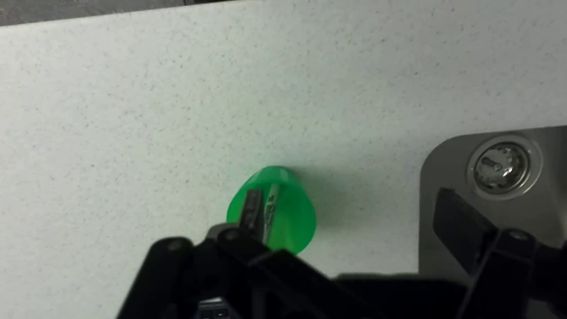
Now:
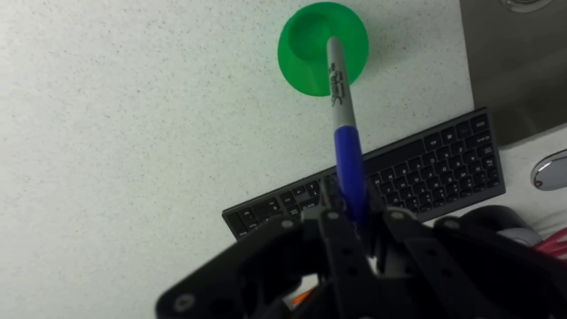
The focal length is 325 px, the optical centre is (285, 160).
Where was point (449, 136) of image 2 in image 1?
hidden
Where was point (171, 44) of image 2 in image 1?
[140, 136]
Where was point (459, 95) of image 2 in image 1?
[404, 268]
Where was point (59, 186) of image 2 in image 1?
out of view
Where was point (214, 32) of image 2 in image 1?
[185, 138]
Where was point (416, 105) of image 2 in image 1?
[361, 264]
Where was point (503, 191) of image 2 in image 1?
out of view
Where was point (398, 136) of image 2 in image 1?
hidden
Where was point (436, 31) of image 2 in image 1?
[393, 204]
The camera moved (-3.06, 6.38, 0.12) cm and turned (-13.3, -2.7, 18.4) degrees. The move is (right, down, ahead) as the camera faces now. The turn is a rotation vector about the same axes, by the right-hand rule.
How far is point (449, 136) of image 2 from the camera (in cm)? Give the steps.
Same point in image 1: hidden, so can't triangulate
Depth by eye ≈ 40.8 cm
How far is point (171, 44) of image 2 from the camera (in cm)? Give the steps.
Same point in image 1: (140, 136)
Lens distortion: small
Corrected for the turn = (140, 136) rotated by (13.3, 2.7, -18.4) degrees = (142, 106)
Disparity in y = 106 − 44 = 62 px
Pixels from centre = 106 − 160 = -54 px
Depth = (focal length × move down − pixels from centre × move ahead) ÷ disparity = (325 × 6.38 − (-54) × 0.12) ÷ 62 = (2073.5 − (-6.48)) ÷ 62 = 2079.98 ÷ 62 = 33.5 cm
